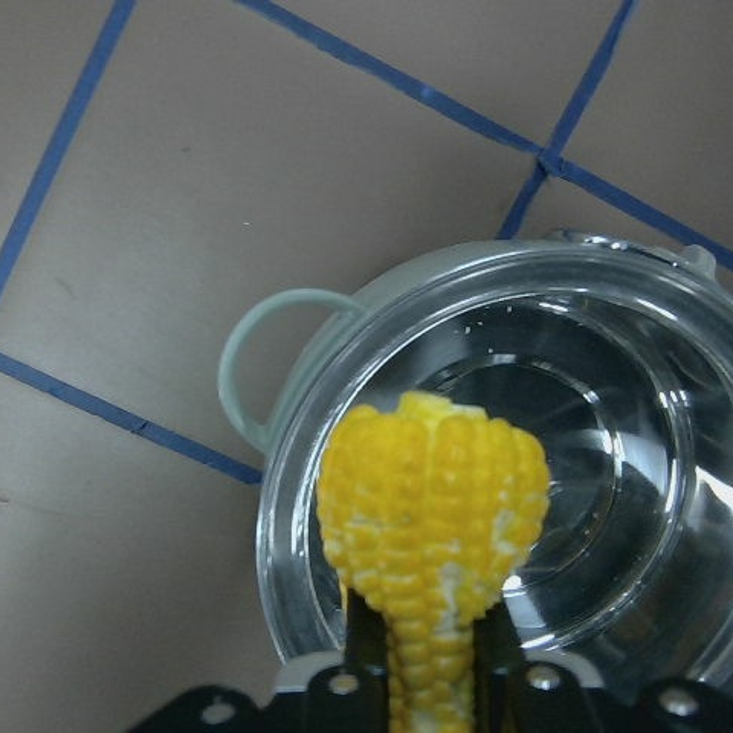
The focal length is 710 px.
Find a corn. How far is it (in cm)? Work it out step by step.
Position in the image: (431, 487)
Opposite edges: (322, 531), (500, 592)
Span in the image = √((500 − 322)² + (592 − 531)²) = 188 px
True span ≈ 3.9 cm
Depth = focal length × true span / span in the image = 710 × 3.9 / 188 = 14.7 cm
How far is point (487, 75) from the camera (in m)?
0.385
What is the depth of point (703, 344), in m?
0.283
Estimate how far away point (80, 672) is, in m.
0.416
